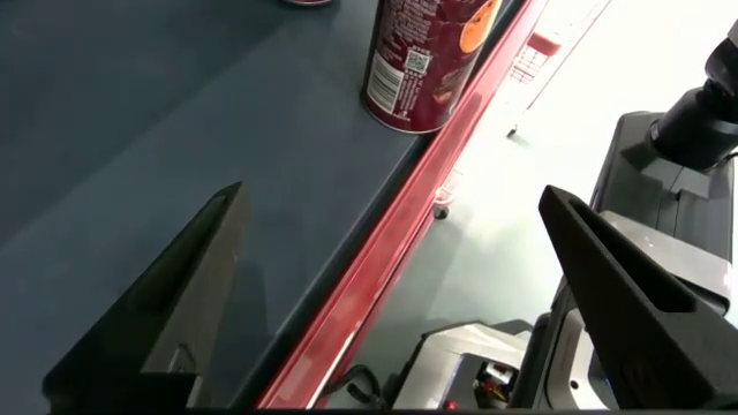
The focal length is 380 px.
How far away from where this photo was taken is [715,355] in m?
0.07

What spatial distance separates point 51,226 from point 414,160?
20.1 centimetres

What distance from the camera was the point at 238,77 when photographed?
0.829ft

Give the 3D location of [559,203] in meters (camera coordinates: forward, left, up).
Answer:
(0.116, -0.059, 0.004)

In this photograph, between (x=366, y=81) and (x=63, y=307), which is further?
(x=366, y=81)

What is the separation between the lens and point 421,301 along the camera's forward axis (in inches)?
44.98

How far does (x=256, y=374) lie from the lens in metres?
0.17

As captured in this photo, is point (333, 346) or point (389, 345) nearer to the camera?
point (333, 346)

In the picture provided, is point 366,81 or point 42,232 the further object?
point 366,81

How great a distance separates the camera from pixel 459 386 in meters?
0.90

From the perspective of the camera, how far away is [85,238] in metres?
0.19

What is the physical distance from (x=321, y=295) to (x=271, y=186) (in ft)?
0.23

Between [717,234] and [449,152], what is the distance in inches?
15.10

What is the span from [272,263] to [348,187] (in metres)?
0.06

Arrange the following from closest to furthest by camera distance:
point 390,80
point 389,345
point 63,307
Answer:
point 63,307 < point 390,80 < point 389,345

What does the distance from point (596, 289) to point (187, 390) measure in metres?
0.10

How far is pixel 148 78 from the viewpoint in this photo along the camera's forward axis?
0.798 ft

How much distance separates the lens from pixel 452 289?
46.38 inches

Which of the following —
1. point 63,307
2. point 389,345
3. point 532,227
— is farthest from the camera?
point 532,227

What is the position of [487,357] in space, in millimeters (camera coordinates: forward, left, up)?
(915, -287, -344)

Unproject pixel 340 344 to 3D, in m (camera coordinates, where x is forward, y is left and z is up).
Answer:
(0.207, 0.015, -0.070)

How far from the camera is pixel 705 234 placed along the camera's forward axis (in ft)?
1.42

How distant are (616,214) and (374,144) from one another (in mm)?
354
